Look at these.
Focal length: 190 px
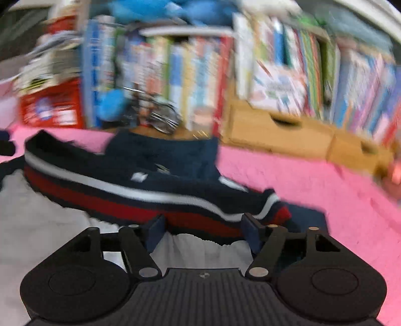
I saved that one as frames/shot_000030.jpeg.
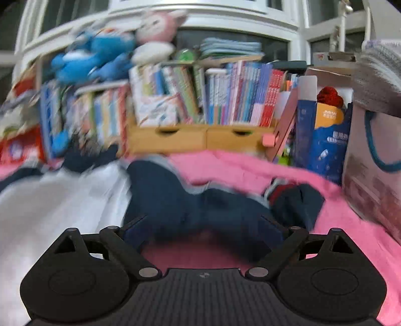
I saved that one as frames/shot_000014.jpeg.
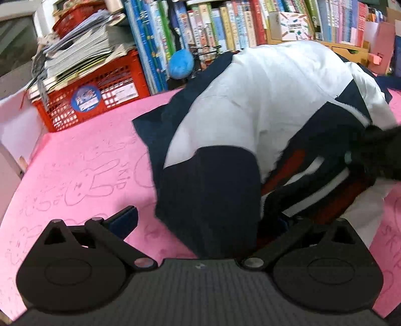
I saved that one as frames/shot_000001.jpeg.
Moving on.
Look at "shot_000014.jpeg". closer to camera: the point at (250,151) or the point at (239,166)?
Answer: point at (239,166)
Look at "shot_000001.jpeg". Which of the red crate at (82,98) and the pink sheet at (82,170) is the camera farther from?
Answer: red crate
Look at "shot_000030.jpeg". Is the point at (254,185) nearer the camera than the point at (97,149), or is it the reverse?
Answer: point at (254,185)
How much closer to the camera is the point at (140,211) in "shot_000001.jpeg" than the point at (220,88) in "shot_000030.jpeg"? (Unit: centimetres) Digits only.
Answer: 17.0
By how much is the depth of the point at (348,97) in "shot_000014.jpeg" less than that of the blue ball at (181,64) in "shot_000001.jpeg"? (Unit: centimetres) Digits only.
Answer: 10.8
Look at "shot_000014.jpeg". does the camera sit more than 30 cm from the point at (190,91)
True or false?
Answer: true
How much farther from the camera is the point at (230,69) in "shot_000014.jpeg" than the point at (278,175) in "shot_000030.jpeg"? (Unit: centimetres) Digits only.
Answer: 21.6
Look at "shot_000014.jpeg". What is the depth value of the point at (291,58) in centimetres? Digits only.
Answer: 66.3
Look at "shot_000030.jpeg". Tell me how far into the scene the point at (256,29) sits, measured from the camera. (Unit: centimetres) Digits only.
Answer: 30.5
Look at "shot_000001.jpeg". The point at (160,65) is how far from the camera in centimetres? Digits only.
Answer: 43.3
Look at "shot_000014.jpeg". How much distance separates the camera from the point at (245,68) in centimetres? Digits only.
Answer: 53.7
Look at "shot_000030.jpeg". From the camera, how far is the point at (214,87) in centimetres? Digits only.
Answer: 36.2
